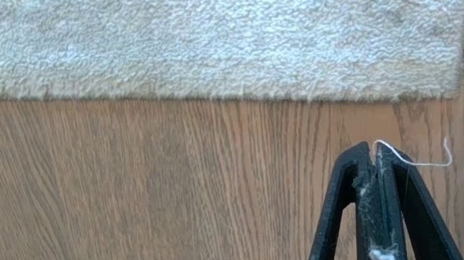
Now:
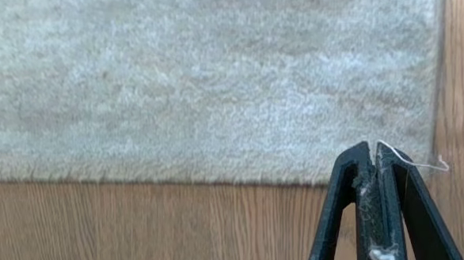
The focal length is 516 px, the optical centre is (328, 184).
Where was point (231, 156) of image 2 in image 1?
[203, 66]
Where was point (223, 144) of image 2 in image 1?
[192, 49]
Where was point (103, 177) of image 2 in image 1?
[46, 93]
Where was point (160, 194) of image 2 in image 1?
[121, 112]
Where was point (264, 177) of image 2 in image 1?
[248, 92]
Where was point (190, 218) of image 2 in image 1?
[161, 140]
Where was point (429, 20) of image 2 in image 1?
out of view
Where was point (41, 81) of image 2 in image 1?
out of view
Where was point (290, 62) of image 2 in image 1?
out of view
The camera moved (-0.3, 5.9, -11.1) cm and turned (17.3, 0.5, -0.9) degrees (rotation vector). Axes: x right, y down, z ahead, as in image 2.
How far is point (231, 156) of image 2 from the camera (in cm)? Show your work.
Match in image 1: (203, 66)
Lens distortion: small
Corrected for the turn = (203, 66) rotated by (-17.3, -0.5, 0.9) degrees = (202, 222)
Parallax in y = 222 - 156 = 66 px
Pixels from centre = 222 - 184 = 38 px
Depth = (focal length * move down - pixels from centre * move ahead) / parallax = (516 * 5.9 - 38 * (-11.1)) / 66 = (3044.4 - (-421.8)) / 66 = 3466.2 / 66 = 52.5 cm
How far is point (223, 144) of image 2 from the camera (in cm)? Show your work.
Match in image 1: (192, 49)
Lens distortion: small
Corrected for the turn = (192, 49) rotated by (-17.3, -0.5, 0.9) degrees = (192, 206)
Parallax in y = 206 - 144 = 62 px
Pixels from centre = 206 - 184 = 22 px
Depth = (focal length * move down - pixels from centre * move ahead) / parallax = (516 * 5.9 - 22 * (-11.1)) / 62 = (3044.4 - (-244.2)) / 62 = 3288.6 / 62 = 53.0 cm
